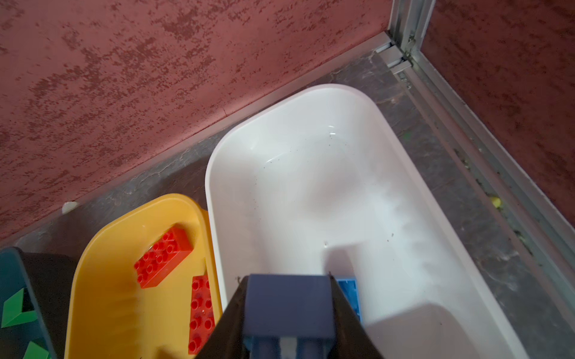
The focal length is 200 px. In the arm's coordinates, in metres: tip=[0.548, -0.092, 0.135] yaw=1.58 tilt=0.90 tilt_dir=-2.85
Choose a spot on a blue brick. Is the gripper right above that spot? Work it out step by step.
Blue brick: pixel (287, 301)
Spot straight below the gripper: (281, 289)
Error right in the image ~ 0.011 m
Error up in the image ~ 0.000 m
Image right, in the arm's axes = (cos(yaw), sin(yaw)) = (cos(1.58), sin(1.58)) = (-0.009, 1.000)
Image up, in the arm's axes = (-sin(yaw), cos(yaw)) = (-1.000, -0.009)
Move = error right * image right + error up * image up = 0.011 * (-0.009, 1.000) + 0.000 * (-1.000, -0.009) = (0.000, 0.011) m
Target = tip + move = (0.548, -0.092) + (0.000, 0.011) = (0.548, -0.081) m
Length of the move = sqrt(0.000**2 + 0.011**2) = 0.011 m
Lined up (within 0.02 m)? 0.011 < 0.02, so yes
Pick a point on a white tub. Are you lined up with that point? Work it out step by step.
White tub: pixel (311, 186)
Spot straight below the gripper: (281, 289)
Error right in the image ~ -0.004 m
Error up in the image ~ 0.083 m
Image right, in the arm's axes = (cos(yaw), sin(yaw)) = (cos(1.58), sin(1.58)) = (-0.009, 1.000)
Image up, in the arm's axes = (-sin(yaw), cos(yaw)) = (-1.000, -0.009)
Move = error right * image right + error up * image up = -0.004 * (-0.009, 1.000) + 0.083 * (-1.000, -0.009) = (-0.083, -0.005) m
Target = tip + move = (0.548, -0.092) + (-0.083, -0.005) = (0.465, -0.097) m
Length of the move = sqrt((-0.083)**2 + (-0.005)**2) = 0.083 m
Lined up (within 0.02 m)? 0.083 >= 0.02, so no
